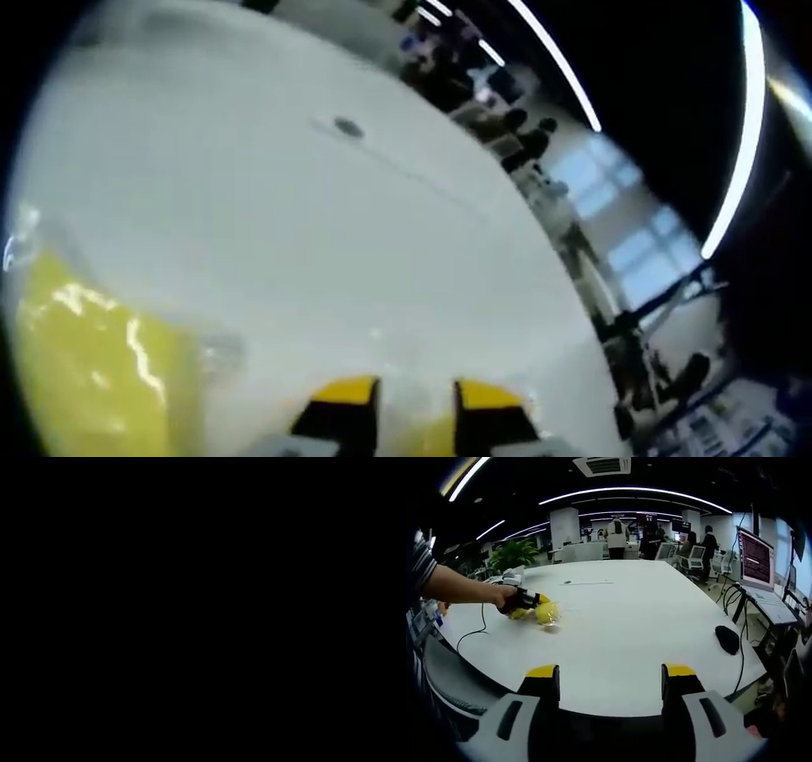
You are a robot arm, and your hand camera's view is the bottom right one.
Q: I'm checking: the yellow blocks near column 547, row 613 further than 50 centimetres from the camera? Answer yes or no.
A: No
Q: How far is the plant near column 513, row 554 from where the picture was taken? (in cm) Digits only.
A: 64.3
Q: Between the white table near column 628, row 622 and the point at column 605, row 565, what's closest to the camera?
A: white table near column 628, row 622
